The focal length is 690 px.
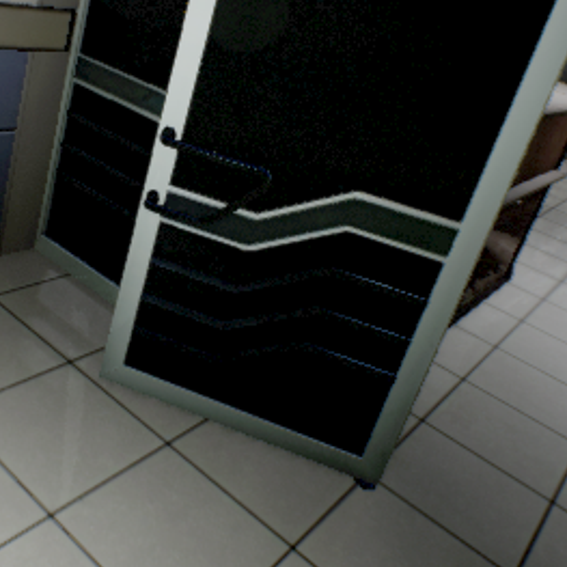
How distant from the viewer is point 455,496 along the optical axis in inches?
104

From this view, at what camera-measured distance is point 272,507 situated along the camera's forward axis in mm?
2267

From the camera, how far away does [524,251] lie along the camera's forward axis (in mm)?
5434

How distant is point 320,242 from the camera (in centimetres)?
220

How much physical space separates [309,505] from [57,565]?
0.84 m

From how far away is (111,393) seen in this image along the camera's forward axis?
246cm

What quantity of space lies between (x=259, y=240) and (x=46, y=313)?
1072 millimetres

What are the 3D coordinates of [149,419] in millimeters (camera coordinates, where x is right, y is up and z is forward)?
(-477, -457, 2413)

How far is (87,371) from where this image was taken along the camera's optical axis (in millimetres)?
2512

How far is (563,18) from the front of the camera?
1.85 meters

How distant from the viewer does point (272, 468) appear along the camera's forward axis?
2.42 m

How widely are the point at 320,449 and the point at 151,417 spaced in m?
0.58

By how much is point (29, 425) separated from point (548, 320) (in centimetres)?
318

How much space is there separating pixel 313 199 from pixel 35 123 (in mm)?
1394

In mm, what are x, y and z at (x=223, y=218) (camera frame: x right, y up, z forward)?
(-204, 213, 2191)

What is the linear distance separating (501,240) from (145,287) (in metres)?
2.36

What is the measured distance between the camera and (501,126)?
199 centimetres

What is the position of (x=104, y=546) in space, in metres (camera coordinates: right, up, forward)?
(-0.50, -0.70, 1.91)
